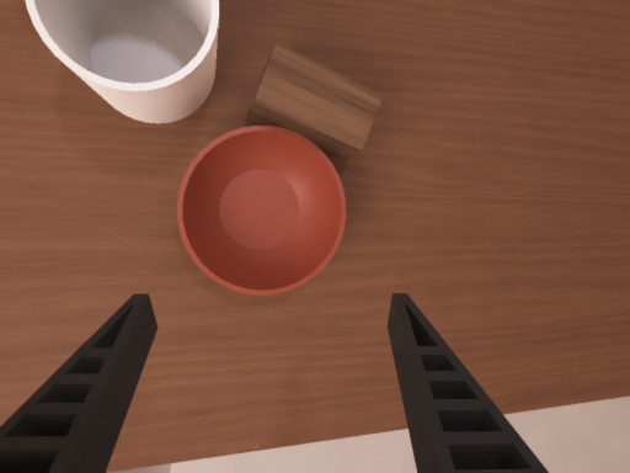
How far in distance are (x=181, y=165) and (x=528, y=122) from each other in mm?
259

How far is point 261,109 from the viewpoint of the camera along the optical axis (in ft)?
0.753

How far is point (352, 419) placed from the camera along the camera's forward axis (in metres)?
0.310

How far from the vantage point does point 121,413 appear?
110mm

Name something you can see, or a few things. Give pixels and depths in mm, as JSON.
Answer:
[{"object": "block", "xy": [314, 102], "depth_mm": 227}, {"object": "bowl", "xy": [261, 210], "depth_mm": 273}, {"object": "mug", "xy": [135, 51], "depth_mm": 245}]

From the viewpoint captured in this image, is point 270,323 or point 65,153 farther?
point 270,323

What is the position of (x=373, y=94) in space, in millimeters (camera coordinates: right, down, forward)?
(33, -80, 235)

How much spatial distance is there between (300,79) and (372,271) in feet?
0.469

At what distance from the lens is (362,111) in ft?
0.770

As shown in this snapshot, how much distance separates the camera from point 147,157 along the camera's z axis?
10.09 inches

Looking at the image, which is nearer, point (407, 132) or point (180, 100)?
point (180, 100)

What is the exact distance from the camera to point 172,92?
191 millimetres

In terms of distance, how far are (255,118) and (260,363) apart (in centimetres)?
16.4

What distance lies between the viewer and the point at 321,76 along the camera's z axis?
0.744ft

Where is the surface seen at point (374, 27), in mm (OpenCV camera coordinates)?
(41, -142, 283)

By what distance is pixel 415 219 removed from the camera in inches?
12.04

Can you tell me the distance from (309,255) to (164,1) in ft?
0.571

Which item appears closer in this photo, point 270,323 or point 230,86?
point 230,86
